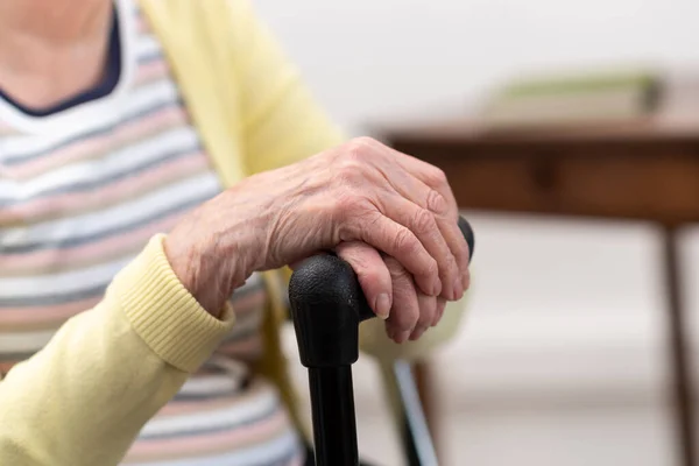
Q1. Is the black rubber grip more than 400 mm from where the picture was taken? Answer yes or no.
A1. Yes.

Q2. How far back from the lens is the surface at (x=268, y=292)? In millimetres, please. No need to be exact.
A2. Roughly 1237 mm.

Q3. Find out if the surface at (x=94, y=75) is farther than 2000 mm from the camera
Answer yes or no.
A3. No.

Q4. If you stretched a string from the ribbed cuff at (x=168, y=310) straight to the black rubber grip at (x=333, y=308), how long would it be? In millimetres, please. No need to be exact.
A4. Roughly 140 mm.

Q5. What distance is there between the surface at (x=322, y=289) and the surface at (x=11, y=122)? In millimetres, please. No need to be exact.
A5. Roughly 348 mm.

